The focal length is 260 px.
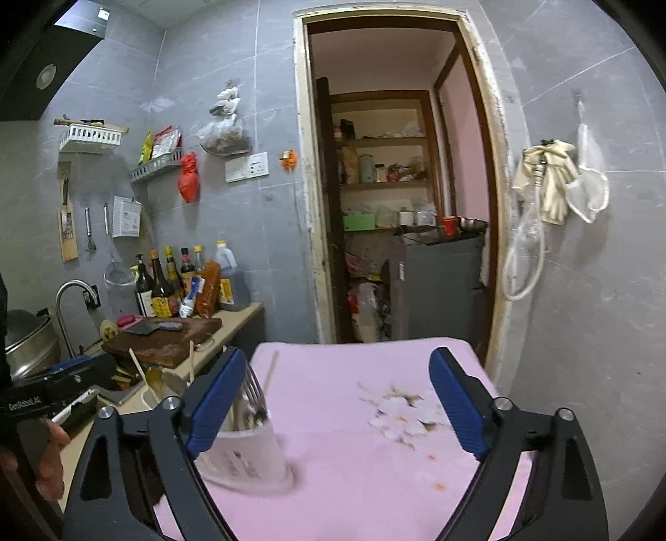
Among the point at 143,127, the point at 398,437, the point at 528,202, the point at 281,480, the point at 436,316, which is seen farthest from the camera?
the point at 436,316

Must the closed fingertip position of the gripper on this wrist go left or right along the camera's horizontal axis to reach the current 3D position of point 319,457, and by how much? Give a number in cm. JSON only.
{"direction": "left", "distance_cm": 2.2}

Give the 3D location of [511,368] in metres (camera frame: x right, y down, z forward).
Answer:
(0.778, 0.387, 0.882)

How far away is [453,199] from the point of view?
1.734 m

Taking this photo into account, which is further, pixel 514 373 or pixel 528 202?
pixel 514 373

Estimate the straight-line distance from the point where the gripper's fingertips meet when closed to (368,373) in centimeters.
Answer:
38.2

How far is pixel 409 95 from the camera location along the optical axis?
65.10 inches

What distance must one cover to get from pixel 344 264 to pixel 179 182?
1215 millimetres

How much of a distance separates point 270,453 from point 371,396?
23.4 cm

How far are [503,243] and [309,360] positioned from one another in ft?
2.609

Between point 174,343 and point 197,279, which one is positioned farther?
point 197,279

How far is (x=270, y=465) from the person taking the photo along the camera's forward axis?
223 millimetres

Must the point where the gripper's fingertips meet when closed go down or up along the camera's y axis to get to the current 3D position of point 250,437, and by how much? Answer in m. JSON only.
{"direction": "down", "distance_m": 0.111}

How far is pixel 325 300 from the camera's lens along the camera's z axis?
92.5cm

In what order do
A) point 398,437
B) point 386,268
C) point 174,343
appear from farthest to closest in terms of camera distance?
point 386,268 → point 174,343 → point 398,437

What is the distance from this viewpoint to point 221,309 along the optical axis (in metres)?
0.873

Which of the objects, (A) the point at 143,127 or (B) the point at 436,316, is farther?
(B) the point at 436,316

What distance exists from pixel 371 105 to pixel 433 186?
34.88 inches

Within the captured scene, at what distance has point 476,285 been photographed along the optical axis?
1199 mm

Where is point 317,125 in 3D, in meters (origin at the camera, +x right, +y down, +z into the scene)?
(-0.064, -0.582, 0.831)

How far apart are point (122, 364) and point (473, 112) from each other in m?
1.907

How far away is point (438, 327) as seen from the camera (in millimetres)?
1268

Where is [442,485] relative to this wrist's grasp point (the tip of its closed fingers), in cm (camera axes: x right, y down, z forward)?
(12.9, 21.0, 8.4)

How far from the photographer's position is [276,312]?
0.944 meters

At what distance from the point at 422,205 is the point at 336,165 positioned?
79.4 centimetres

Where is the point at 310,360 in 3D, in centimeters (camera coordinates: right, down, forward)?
(-5.2, 16.9, 52.8)

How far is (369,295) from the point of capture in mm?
1816
